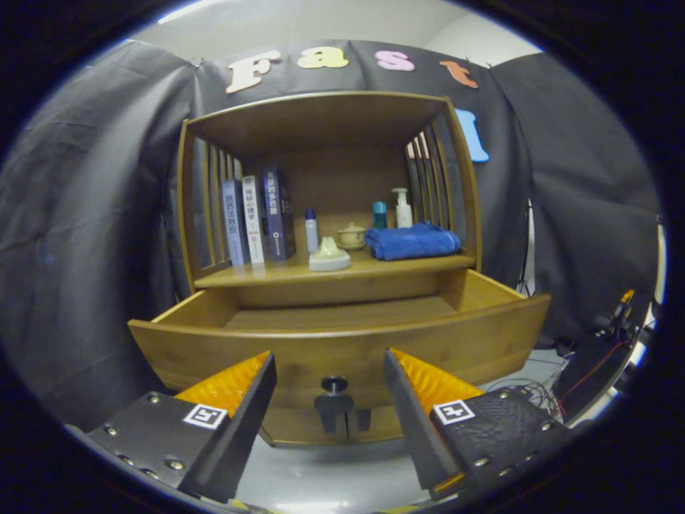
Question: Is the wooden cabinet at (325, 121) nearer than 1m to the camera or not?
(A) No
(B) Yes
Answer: B

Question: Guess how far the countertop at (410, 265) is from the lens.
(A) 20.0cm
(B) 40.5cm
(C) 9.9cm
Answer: B

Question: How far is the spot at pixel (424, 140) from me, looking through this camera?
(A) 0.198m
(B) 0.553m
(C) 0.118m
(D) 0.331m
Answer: B

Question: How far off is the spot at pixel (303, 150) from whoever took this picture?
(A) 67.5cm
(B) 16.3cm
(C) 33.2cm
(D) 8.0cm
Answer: A

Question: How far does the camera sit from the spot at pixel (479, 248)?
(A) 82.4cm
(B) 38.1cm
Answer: B

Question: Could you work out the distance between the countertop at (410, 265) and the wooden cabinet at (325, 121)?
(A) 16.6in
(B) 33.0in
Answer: A

